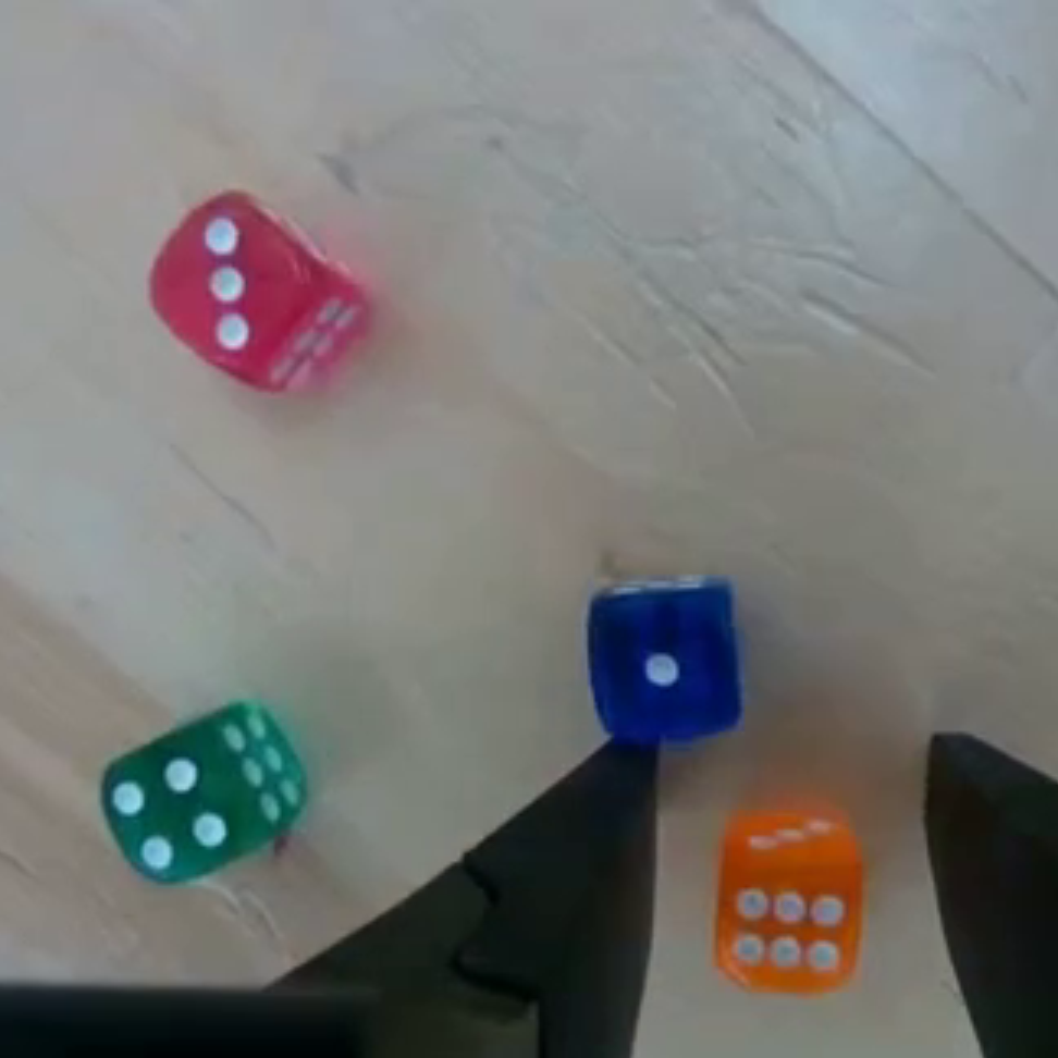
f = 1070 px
Should I tell a person facing the camera to turn to their left from the small blue plastic die at (667,674) to find the red die at (259,305)?
no
Counting objects from the left edge of the photo, would the small orange die at (791,915) be counted before the red die at (259,305)?
no
Suppose I mirror this picture across its horizontal axis. Would the small orange die at (791,915) then appear on the right or left?
right
Which of the red die at (259,305) or the small orange die at (791,915) has the larger y coordinate if y increases downward in the image?
the small orange die
